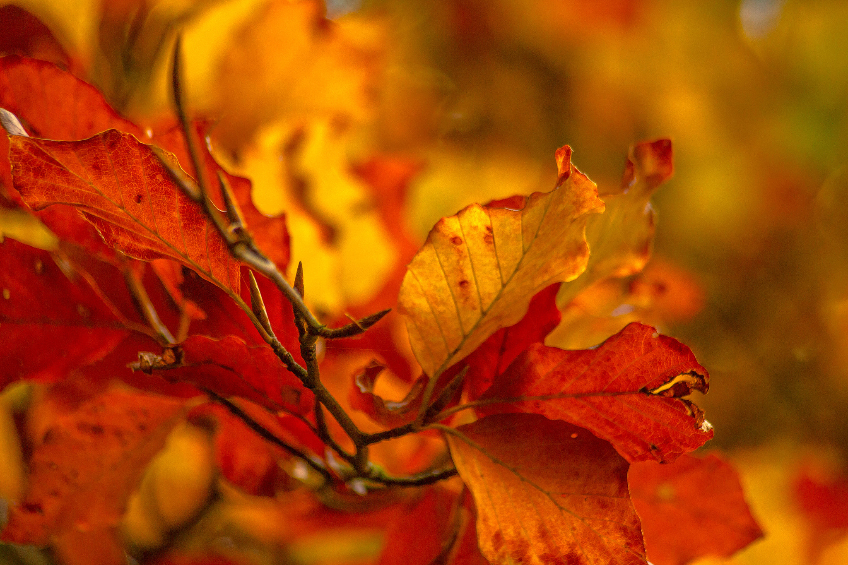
Along its longest axis, the autumn leaf located at (123, 199) measures 66 millimeters.
From the look of it, the autumn leaf located at (123, 199) is 218 millimeters from the camera.
The actual length of the bare branch fork located at (300, 311) is close to 116 millimeters.
In reality, the bare branch fork located at (300, 311) is 47 millimeters wide.
In this photo, of the thin brown twig located at (147, 306) and the golden yellow leaf located at (492, 266), the more distant one is the thin brown twig.
The distance between the lens and the bare branch fork located at (300, 311) is 200 millimeters.
